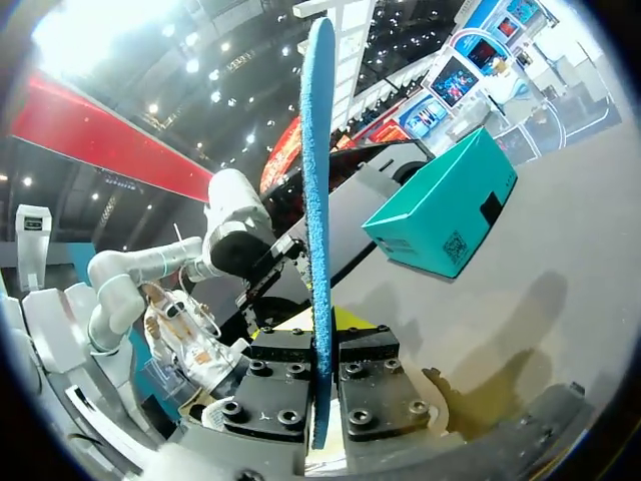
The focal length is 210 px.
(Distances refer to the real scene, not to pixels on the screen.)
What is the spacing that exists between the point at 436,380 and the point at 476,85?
6981 mm

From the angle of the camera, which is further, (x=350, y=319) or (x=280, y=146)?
(x=280, y=146)

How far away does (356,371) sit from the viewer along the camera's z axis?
0.063 m

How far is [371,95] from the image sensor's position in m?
6.399

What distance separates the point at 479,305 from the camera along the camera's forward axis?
0.212 metres

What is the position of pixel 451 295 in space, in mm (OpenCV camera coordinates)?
(198, 101, 281)

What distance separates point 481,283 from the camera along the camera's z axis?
0.240 m

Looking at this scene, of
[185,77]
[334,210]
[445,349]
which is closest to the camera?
[445,349]

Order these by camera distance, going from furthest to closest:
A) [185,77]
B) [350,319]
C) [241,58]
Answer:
1. [241,58]
2. [185,77]
3. [350,319]

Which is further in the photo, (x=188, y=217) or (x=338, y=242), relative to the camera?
(x=188, y=217)

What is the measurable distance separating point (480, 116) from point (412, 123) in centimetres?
243.4

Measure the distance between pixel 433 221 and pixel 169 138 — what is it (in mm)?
6190

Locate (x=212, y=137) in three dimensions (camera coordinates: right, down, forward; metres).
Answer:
(-3.203, -2.655, 5.039)

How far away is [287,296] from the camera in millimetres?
2540

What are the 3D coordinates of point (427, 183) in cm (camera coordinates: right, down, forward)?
(35.4, -16.4, 66.8)

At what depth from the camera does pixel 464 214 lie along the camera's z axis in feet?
1.007

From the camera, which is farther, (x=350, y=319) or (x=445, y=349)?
(x=445, y=349)

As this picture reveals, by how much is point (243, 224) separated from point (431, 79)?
25.466ft

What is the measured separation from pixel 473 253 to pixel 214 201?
0.481 m

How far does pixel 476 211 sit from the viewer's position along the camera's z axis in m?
0.308

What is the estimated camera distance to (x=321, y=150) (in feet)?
0.249

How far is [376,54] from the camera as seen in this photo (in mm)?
5325

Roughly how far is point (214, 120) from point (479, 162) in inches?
244.06
